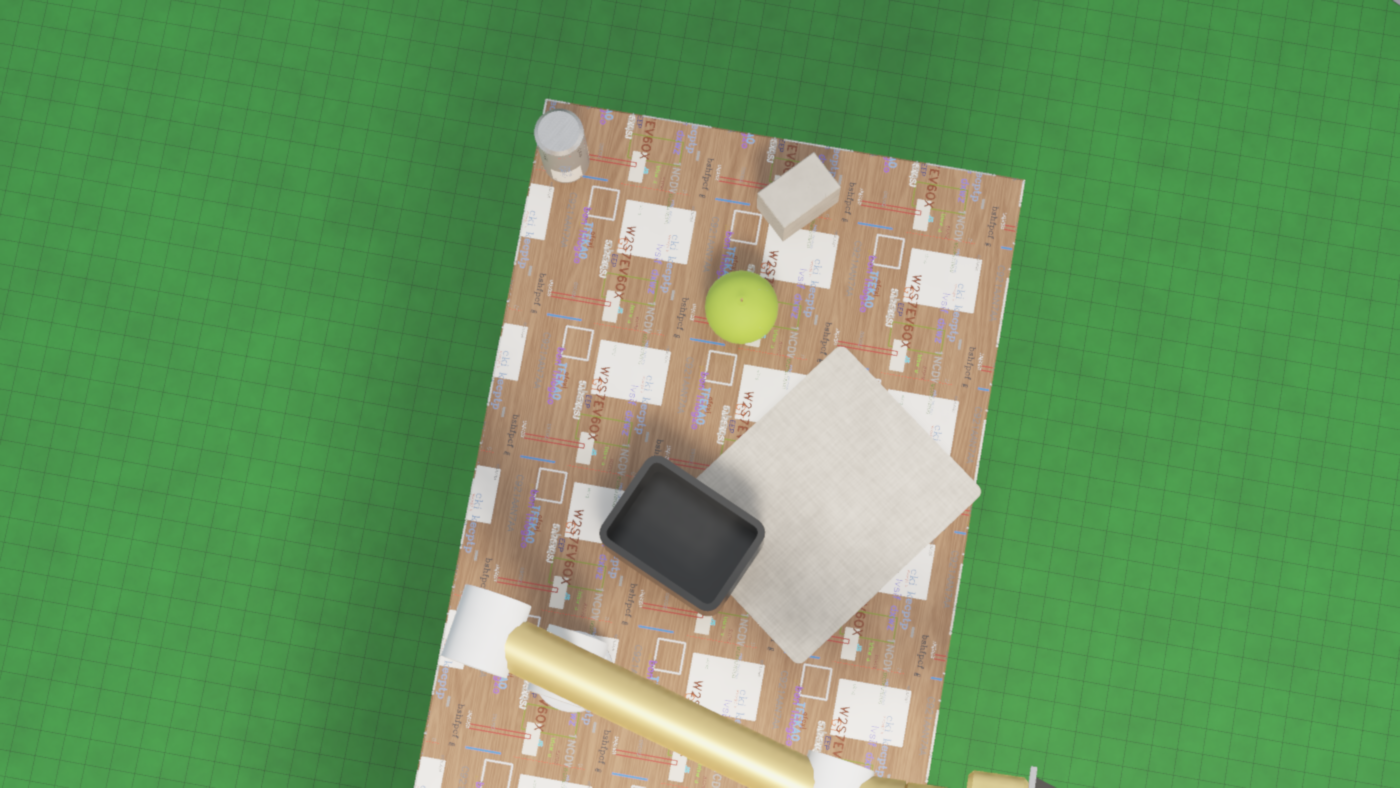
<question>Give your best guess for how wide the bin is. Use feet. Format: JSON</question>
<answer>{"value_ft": 0.5}</answer>
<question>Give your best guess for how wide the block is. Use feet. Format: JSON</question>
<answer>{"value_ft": 0.2}</answer>
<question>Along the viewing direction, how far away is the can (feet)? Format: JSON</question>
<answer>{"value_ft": 9.3}</answer>
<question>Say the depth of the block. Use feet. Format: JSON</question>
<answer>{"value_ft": 9.5}</answer>
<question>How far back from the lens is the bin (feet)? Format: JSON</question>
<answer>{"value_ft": 9.6}</answer>
